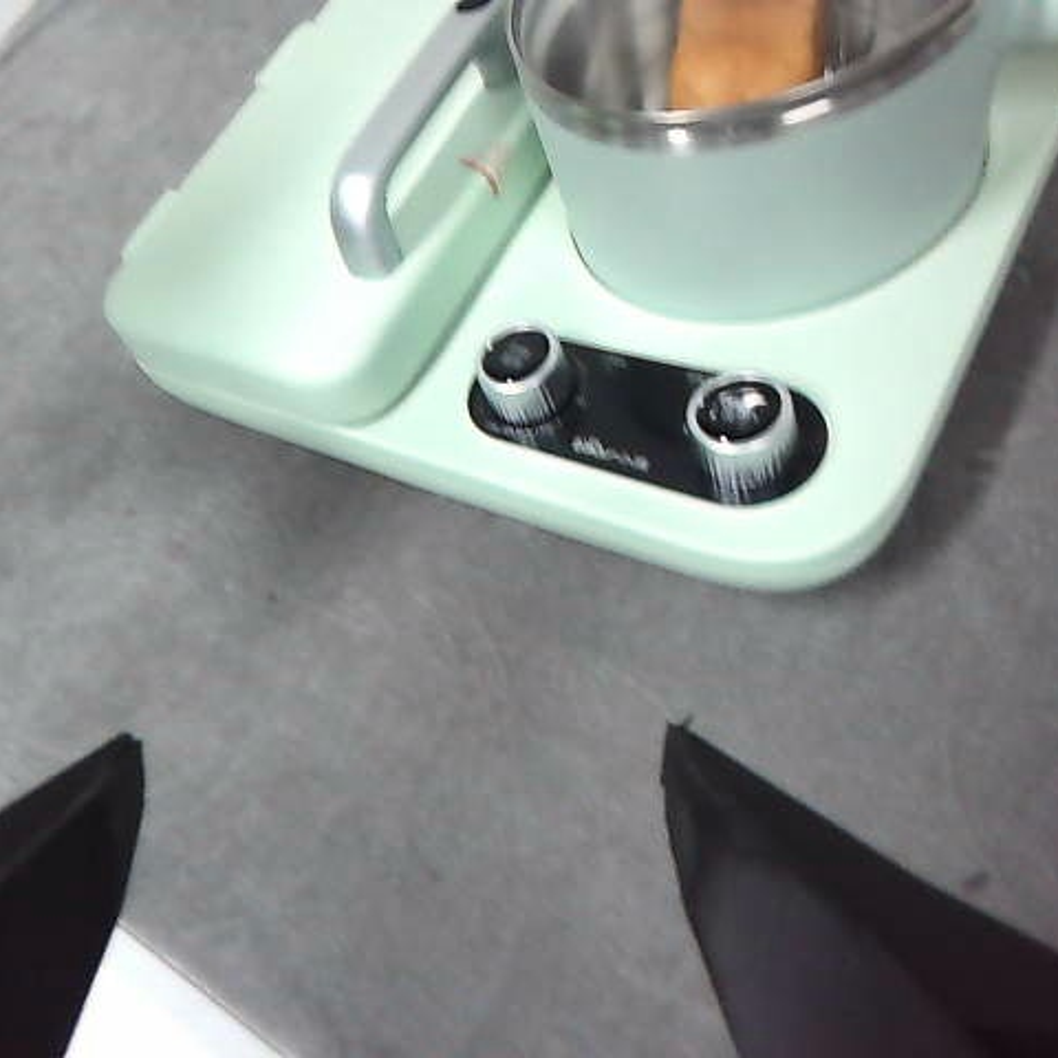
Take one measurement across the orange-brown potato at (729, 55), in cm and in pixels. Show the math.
Real size ~ 4.5 cm
Edge pixels: (675, 55), (818, 55)
Size in pixels = 818 - 675 = 143 px
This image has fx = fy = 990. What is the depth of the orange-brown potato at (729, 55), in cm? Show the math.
Depth = focal length * real size / size in pixels = 990 * 4.5 / 143 = 31.2 cm
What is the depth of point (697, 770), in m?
0.109
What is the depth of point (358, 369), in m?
0.389
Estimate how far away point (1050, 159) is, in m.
0.358
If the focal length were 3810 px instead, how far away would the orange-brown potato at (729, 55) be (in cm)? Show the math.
Depth = focal length * real size / size in pixels = 3810 * 4.5 / 143 = 119.9 cm
